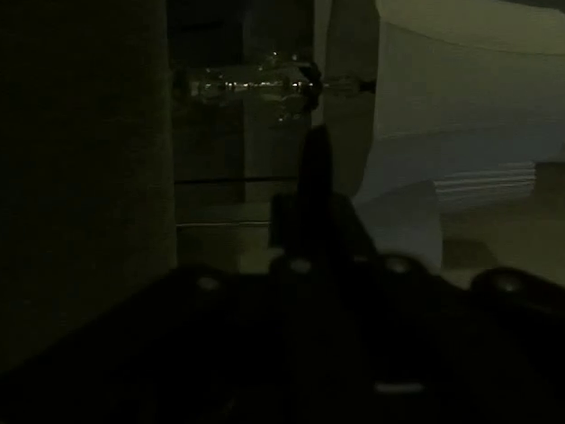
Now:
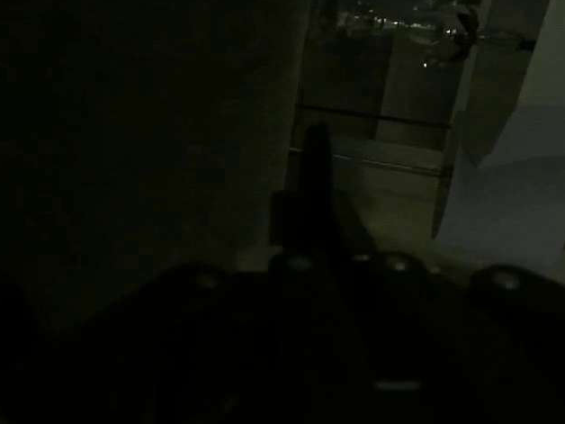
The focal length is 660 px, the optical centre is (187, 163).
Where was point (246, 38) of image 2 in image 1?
[112, 106]
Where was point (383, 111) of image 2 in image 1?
[247, 173]
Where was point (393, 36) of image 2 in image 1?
[243, 100]
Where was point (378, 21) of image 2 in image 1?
[229, 85]
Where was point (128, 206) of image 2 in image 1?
[14, 312]
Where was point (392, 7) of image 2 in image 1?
[239, 71]
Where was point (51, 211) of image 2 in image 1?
out of view
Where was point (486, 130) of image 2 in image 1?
[350, 171]
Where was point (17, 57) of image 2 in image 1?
out of view
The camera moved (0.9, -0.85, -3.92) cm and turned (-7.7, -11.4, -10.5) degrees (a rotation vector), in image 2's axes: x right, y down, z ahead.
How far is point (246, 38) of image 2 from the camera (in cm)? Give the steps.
Same point in image 1: (112, 106)
Lens distortion: small
Without the rotation = (112, 106) rotated by (7.7, 11.4, 10.5) degrees = (263, 14)
Shift in y = 14 - 38 = -24 px
Pixels from centre = 14 - 163 = -149 px
Depth = (focal length * move down - pixels from centre * move ahead) / shift = (660 * (-0.85) - (-149) * (-3.92)) / (-24) = (-561 - 584.08) / (-24) = -1145.08 / (-24) = 47.7 cm
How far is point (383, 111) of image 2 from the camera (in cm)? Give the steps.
Same point in image 1: (247, 173)
Lens distortion: small
Without the rotation = (247, 173) rotated by (7.7, 11.4, 10.5) degrees = (389, 107)
Shift in x = 389 - 383 = 6 px, too small to triangulate
Depth ~ 189.0 cm
